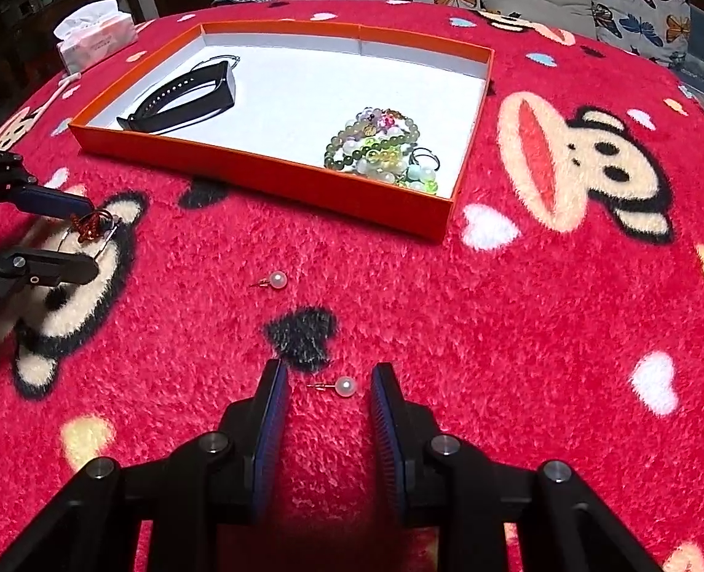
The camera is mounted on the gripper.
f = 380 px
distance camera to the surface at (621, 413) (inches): 4.8
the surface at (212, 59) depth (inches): 12.0
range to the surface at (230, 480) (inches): 2.7
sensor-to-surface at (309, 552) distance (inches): 4.2
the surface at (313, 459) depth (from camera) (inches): 4.9
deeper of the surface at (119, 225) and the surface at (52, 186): surface at (52, 186)
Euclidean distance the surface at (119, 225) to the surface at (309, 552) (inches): 7.9
